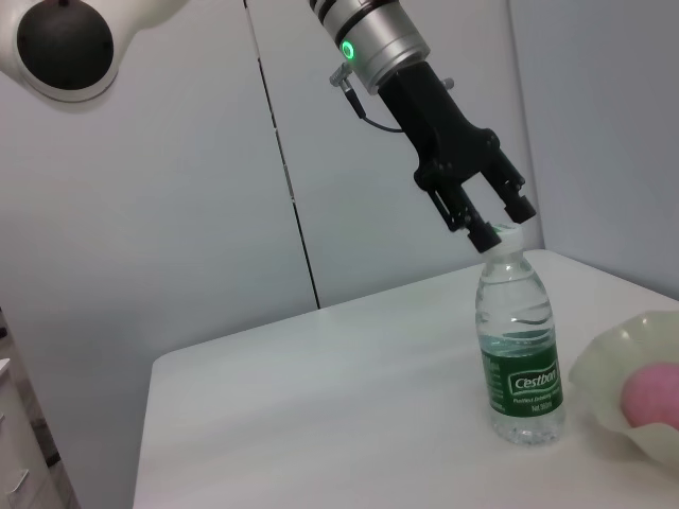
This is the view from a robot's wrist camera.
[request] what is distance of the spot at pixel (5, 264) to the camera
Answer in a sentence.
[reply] The image puts the spot at pixel (5, 264) at a depth of 33.0 inches.
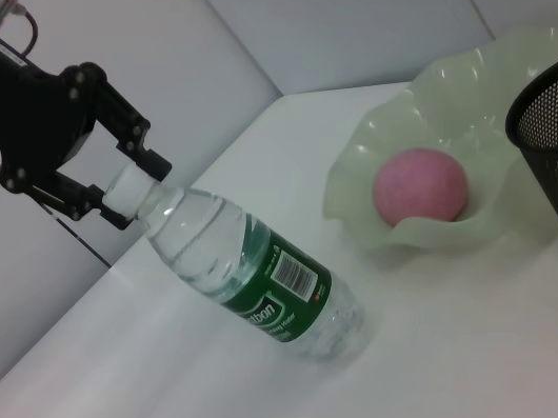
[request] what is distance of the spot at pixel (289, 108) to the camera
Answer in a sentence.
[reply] The image puts the spot at pixel (289, 108) at a depth of 34.7 inches.
